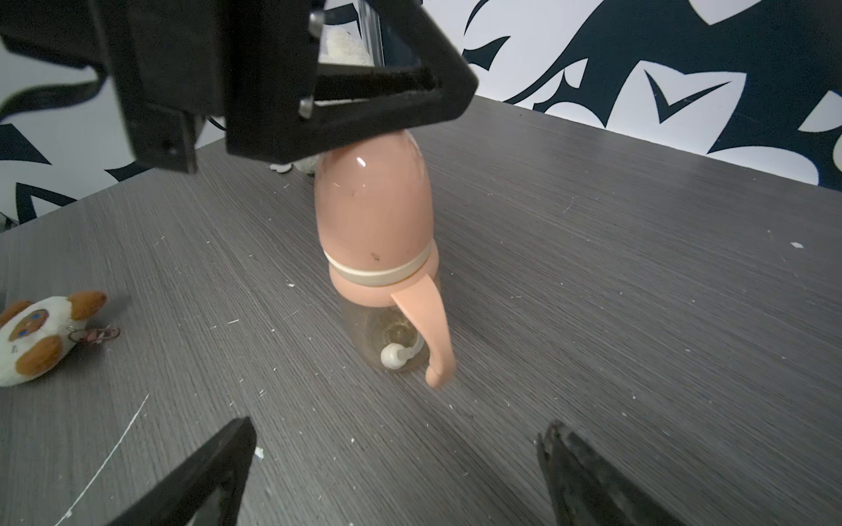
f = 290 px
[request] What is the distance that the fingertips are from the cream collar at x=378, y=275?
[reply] It's 6.1 centimetres.
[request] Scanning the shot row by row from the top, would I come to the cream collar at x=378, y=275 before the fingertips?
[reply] Yes.
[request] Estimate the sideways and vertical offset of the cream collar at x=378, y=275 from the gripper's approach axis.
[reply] Go 1.4 centimetres left and 2.5 centimetres up.
